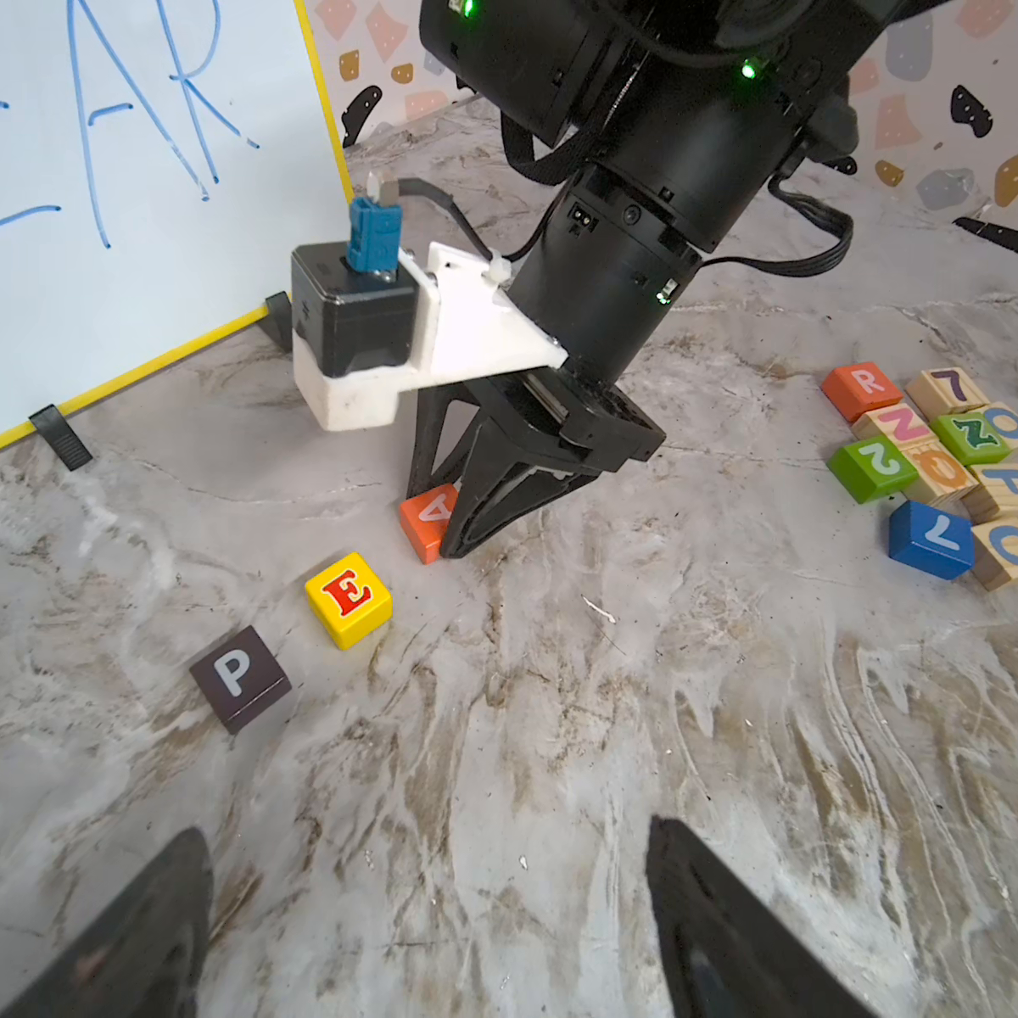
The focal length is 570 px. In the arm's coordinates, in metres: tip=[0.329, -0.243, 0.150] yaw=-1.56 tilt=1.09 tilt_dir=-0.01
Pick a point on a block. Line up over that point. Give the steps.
Block: at (425, 522)
Where the gripper would land: (418, 914)
Error right in the image ~ 0.000 m
Error up in the image ~ 0.151 m
Image right, in the arm's axes = (cos(yaw), sin(yaw)) = (cos(-1.56), sin(-1.56)) = (0.011, -1.000)
Image up, in the arm's axes = (-sin(yaw), cos(yaw)) = (1.000, 0.011)
Move = error right * image right + error up * image up = 0.000 * (0.011, -1.000) + 0.151 * (1.000, 0.011) = (0.151, 0.002) m
Target = tip + move = (0.329, -0.243) + (0.151, 0.002) = (0.480, -0.241) m
Distance to move = sqrt(0.151**2 + 0.002**2) = 0.151 m
Lined up to begin with (within 0.02 m)? 0.151 >= 0.02, so no
